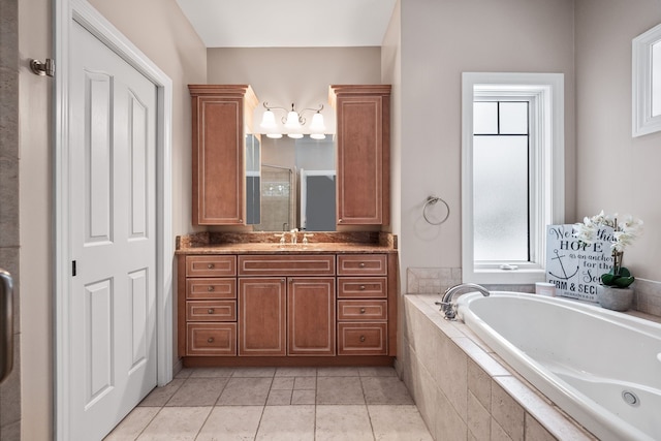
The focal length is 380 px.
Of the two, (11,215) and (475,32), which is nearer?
(11,215)

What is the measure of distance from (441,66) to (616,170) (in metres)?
1.21

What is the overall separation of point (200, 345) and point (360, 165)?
5.81 ft

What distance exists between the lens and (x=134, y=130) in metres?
2.17

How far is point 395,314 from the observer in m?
2.66

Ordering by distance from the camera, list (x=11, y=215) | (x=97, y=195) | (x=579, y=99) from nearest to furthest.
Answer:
1. (x=11, y=215)
2. (x=97, y=195)
3. (x=579, y=99)

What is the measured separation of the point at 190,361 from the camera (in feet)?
9.02

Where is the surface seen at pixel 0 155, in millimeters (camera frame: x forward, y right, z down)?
(1234, -1079, -213)

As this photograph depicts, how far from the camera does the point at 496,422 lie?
1193 millimetres

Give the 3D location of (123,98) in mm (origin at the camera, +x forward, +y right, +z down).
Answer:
(2029, -1114, -655)

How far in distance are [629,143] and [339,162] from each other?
5.91 ft

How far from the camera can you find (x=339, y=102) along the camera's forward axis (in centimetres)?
294

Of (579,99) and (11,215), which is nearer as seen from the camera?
(11,215)

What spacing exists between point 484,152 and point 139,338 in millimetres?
2567

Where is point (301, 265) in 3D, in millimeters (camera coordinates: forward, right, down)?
(2693, -210, 324)

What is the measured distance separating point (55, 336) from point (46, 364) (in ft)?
0.34

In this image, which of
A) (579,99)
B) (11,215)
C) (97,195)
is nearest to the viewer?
(11,215)

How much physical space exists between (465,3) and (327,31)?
1.06 meters

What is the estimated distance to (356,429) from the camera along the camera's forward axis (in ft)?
6.40

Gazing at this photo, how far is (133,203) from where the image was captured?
216 centimetres

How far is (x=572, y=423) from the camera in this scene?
962mm

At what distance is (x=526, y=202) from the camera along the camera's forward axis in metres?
2.70

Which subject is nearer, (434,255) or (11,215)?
(11,215)
